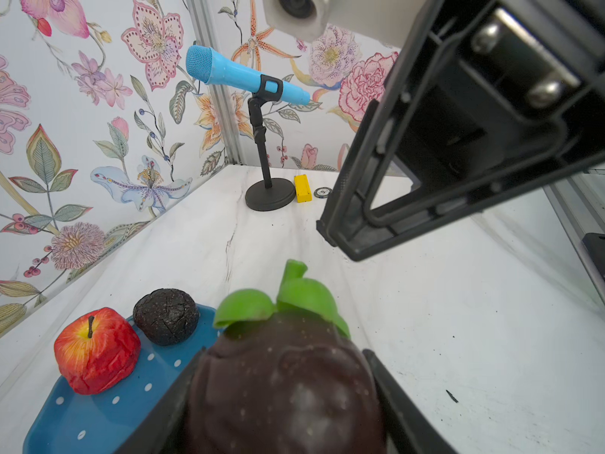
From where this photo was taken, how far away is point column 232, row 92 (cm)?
68.9
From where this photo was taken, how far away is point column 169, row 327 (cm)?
26.3
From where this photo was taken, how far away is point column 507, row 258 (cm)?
36.1
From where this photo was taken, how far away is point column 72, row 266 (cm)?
44.0
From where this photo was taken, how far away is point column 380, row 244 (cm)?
8.1
